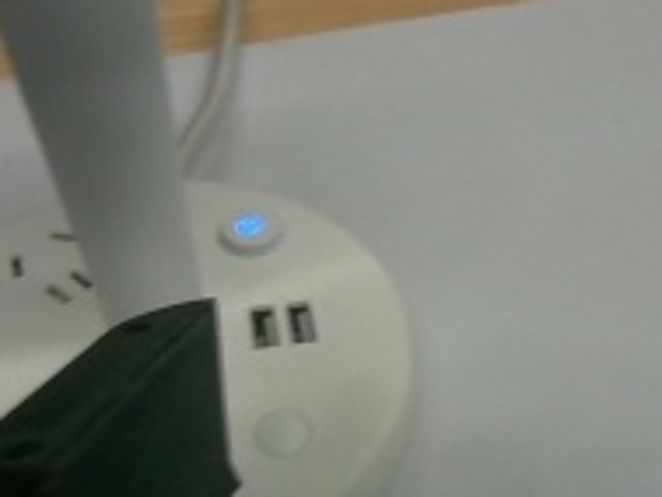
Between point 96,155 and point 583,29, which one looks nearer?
point 96,155

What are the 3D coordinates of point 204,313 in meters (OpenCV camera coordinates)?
(-0.015, 0.008, 0.095)

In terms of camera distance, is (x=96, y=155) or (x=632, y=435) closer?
(x=96, y=155)

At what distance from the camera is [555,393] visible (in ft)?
0.679

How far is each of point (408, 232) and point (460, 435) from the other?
0.080 metres

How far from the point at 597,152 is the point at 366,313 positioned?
148mm

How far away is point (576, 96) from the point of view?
0.317m

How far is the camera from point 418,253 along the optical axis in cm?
24.8

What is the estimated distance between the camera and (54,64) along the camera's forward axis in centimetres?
12.5

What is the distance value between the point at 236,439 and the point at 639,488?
10.5 centimetres

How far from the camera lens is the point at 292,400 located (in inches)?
6.74

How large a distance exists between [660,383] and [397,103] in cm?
15.4

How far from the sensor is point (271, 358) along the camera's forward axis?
0.589ft

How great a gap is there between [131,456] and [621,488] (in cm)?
15.1

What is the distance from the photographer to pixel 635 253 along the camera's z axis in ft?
0.818

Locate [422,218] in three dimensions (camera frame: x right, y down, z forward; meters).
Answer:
(0.032, -0.010, 0.260)

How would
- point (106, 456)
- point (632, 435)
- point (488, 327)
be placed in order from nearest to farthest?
1. point (106, 456)
2. point (632, 435)
3. point (488, 327)

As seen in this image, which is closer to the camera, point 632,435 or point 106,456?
point 106,456

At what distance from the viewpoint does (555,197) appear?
26.9 centimetres

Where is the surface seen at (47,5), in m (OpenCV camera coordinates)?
(-0.039, -0.034, 0.118)

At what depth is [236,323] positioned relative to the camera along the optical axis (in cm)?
18.7

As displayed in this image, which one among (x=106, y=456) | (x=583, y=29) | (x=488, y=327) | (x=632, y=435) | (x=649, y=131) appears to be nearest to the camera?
(x=106, y=456)

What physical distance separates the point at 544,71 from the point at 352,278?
0.178 meters
